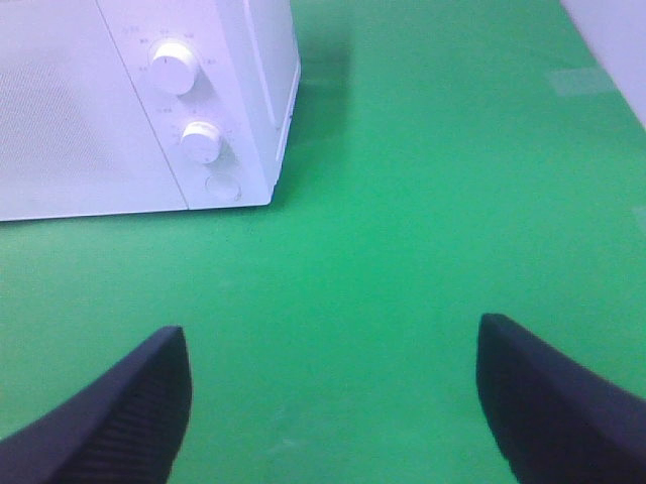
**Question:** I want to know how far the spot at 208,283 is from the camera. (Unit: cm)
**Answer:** 48.7

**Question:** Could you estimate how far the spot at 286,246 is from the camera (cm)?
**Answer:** 51.4

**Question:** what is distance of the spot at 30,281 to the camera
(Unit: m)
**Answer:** 0.508

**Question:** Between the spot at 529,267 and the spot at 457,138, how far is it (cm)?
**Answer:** 21.0

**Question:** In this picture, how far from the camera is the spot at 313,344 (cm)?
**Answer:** 42.9

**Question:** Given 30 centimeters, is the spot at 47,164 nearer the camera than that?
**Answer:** No.

